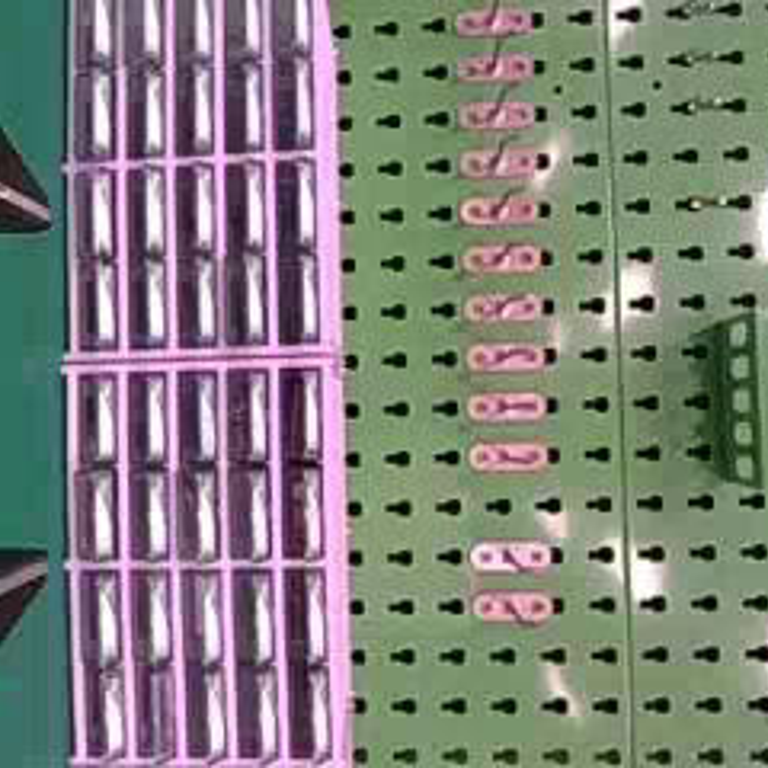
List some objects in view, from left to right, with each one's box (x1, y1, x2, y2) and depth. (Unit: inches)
1. pink plastic grid tray: [67, 0, 349, 765]; 21.6 in
2. silver metal part: [86, 470, 118, 560]; 21.8 in
3. silver metal part: [93, 573, 122, 669]; 21.8 in
4. silver metal part: [144, 474, 170, 560]; 21.8 in
5. silver metal part: [144, 374, 166, 464]; 22.0 in
6. silver metal part: [144, 70, 166, 157]; 22.4 in
7. silver metal part: [147, 573, 173, 666]; 21.8 in
8. silver metal part: [195, 470, 218, 563]; 21.6 in
9. silver metal part: [243, 64, 266, 150]; 22.3 in
10. silver metal part: [246, 470, 272, 560]; 21.5 in
11. silver metal part: [246, 573, 275, 666]; 21.7 in
12. silver metal part: [250, 371, 269, 461]; 21.8 in
13. silver metal part: [294, 467, 323, 560]; 21.6 in
14. silver metal part: [304, 573, 326, 662]; 21.5 in

